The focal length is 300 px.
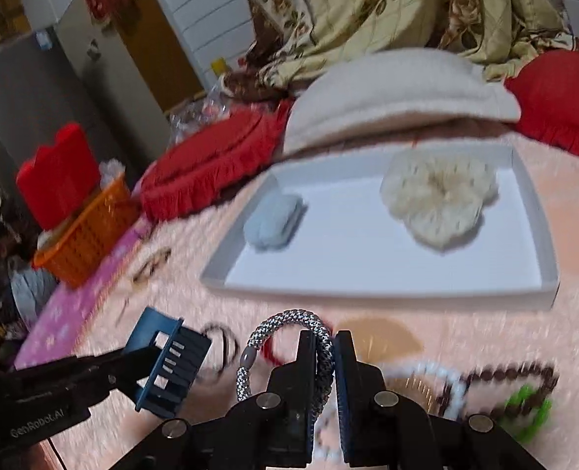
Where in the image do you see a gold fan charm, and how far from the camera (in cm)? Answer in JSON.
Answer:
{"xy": [379, 340], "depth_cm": 21.7}

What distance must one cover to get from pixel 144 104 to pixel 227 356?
1.673 m

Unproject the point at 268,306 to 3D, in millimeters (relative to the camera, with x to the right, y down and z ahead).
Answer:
(-21, 70, 293)

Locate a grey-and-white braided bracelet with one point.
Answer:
[262,335]

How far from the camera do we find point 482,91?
324 millimetres

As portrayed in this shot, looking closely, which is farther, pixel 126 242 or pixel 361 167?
pixel 126 242

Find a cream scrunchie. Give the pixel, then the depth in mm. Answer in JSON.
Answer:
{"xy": [439, 196], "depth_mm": 262}

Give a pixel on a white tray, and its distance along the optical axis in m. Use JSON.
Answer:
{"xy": [379, 295], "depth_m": 0.215}

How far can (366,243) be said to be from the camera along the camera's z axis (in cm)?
29.8

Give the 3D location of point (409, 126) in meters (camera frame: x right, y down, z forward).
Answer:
(0.185, -0.175, 0.432)

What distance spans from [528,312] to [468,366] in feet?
0.209

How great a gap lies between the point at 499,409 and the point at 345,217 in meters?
0.257

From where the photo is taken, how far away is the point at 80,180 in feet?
1.896

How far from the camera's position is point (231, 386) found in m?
0.239

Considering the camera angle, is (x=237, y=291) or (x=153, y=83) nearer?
(x=237, y=291)

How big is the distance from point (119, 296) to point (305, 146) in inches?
15.81

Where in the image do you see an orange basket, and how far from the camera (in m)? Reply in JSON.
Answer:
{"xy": [88, 233], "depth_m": 0.589}

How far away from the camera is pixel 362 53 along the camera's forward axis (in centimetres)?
75.7

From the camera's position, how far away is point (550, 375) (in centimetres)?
12.5

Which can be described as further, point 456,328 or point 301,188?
point 301,188

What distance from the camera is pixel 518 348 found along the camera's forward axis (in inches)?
6.18

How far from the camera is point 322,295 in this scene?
0.801 ft

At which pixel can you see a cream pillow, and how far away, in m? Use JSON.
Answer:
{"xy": [399, 94], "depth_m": 0.386}
